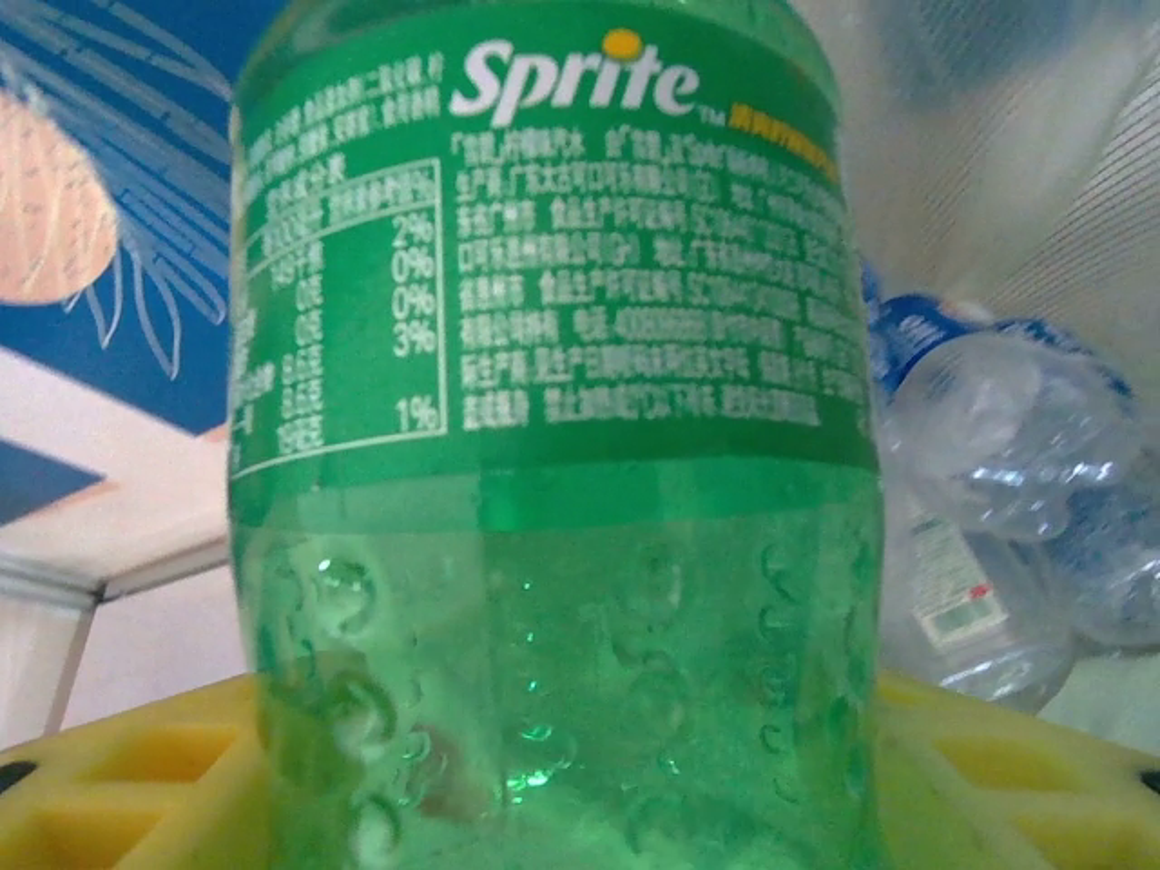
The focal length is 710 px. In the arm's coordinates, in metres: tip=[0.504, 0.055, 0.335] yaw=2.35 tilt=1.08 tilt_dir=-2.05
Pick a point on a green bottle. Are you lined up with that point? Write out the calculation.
Green bottle: pixel (557, 512)
Going straight down, the gripper lands at: (586, 689)
Error right in the image ≈ 0.020 m (measured parallel to the ground, though from here the point appears left of the landing spot)
Error up in the image ≈ 0.005 m
Image right, in the arm's axes = (cos(yaw), sin(yaw)) = (cos(2.35), sin(2.35)) = (-0.703, 0.711)
Image up, in the arm's axes = (-sin(yaw), cos(yaw)) = (-0.711, -0.703)
Move = error right * image right + error up * image up = 0.020 * (-0.703, 0.711) + 0.005 * (-0.711, -0.703) = (-0.018, 0.011) m
New position = tip + move = (0.504, 0.055) + (-0.018, 0.011) = (0.486, 0.066) m
Length of the move = sqrt((-0.018)^2 + 0.011^2) = 0.021 m
Lined up (within 0.02 m)? 0.021 >= 0.02, so no
